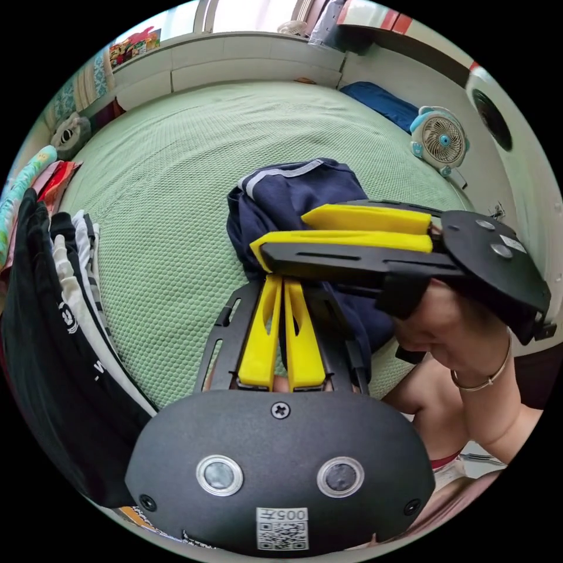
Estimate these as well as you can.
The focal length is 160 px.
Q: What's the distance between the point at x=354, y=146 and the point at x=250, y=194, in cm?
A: Estimated: 42.9cm.
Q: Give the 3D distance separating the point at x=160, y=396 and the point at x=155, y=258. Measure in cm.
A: Looks like 20.4cm.
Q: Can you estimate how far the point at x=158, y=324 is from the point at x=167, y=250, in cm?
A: I'd say 10.9cm.
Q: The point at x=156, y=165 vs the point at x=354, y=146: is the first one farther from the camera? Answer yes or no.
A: no
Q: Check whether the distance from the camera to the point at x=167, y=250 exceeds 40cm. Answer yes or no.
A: no
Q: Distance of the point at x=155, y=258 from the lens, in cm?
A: The depth is 20.0cm.
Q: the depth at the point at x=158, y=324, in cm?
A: 18.4cm from the camera.
